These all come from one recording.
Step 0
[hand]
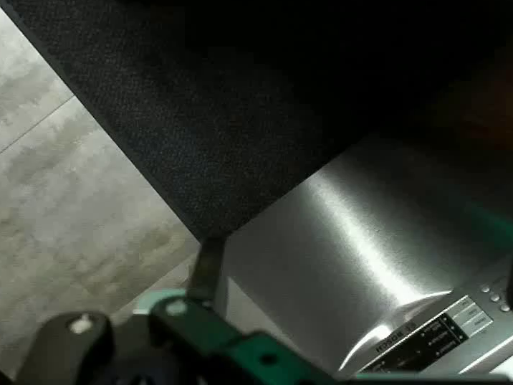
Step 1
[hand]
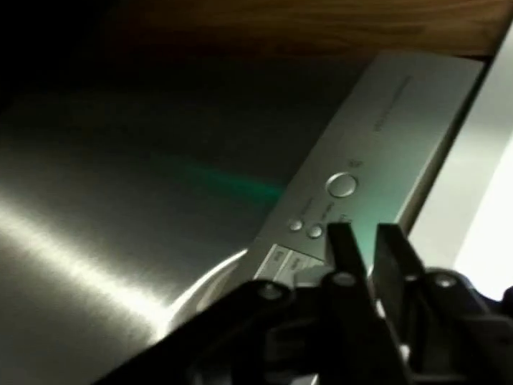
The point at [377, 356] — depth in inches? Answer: 3.6 inches
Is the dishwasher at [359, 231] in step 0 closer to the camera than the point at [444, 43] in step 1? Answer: no
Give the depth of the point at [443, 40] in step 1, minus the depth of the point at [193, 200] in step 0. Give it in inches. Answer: -25.8 inches
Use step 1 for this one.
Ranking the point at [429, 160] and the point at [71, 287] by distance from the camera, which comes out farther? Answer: the point at [71, 287]
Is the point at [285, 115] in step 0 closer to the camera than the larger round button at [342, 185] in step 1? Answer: no
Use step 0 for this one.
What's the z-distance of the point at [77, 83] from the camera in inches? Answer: 38.4 inches
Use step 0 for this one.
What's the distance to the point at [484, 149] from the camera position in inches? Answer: 31.7 inches
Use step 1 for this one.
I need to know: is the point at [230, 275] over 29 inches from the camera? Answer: no
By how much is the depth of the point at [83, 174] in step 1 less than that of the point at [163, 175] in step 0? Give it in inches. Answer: 18.5 inches
